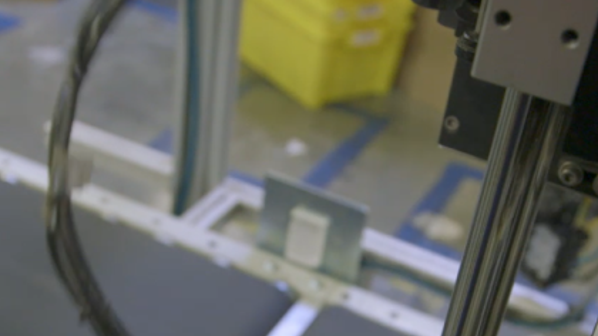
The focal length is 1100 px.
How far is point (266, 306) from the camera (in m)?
1.287
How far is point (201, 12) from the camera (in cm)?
143.4
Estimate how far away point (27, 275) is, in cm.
129.6
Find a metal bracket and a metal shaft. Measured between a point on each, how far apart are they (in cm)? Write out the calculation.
Metal bracket: at (316, 205), depth ≈ 131.3 cm
Metal shaft: at (471, 318), depth ≈ 74.2 cm
Difference across the image ≈ 14.6 cm
Depth difference = 131.3 - 74.2 = 57.1 cm
Distance = √(difference across the image² + depth difference²) = √(14.6² + 57.1²) = 58.9 cm
